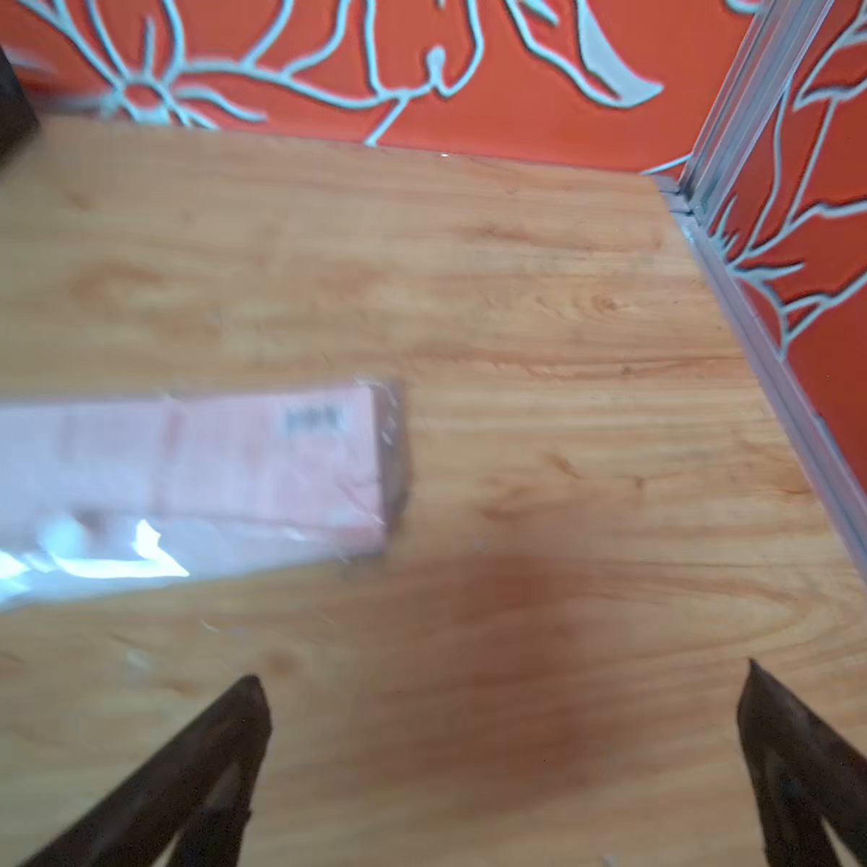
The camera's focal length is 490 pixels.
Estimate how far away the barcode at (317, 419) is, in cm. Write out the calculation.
True span: about 2.6 cm
Edges: (284, 422), (341, 417)
Apparent span = sqrt((341 - 284)^2 + (422 - 417)^2) = 57 px
Distance = focal length * true span / apparent span = 490 * 2.6 / 57 = 22.4 cm
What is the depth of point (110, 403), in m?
0.22
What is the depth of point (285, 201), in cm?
31.8
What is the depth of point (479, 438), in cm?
24.4
